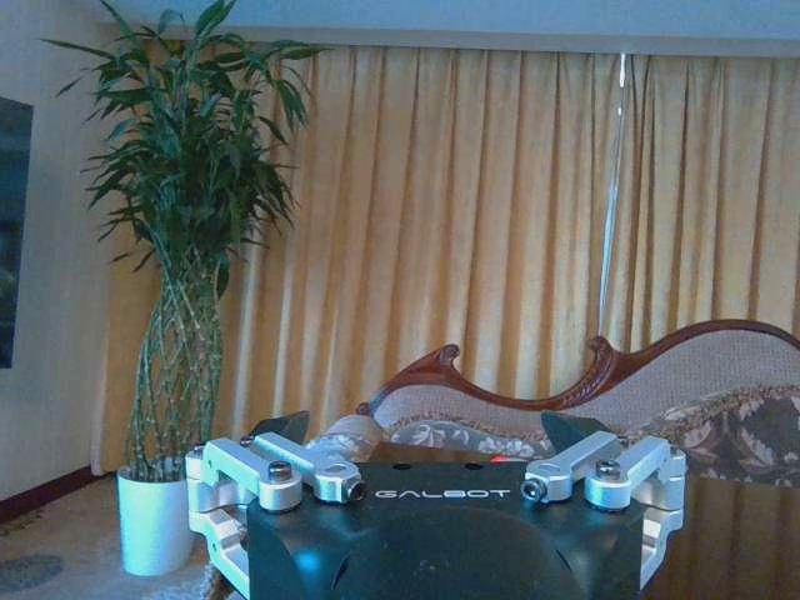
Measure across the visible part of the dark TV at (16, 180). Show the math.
Physical size ~ 76.9 cm
Edge pixels: (16, 101), (16, 320)
Size in the image = 320 - 101 = 219 px
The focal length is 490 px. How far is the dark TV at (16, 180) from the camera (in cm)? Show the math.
Depth = focal length * physical size / size in the image = 490 * 76.9 / 219 = 172.1 cm
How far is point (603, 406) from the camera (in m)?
1.807
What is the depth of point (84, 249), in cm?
235.5
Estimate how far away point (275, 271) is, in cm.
250.4
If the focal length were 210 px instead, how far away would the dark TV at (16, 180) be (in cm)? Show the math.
Depth = focal length * physical size / size in the image = 210 * 76.9 / 219 = 73.7 cm
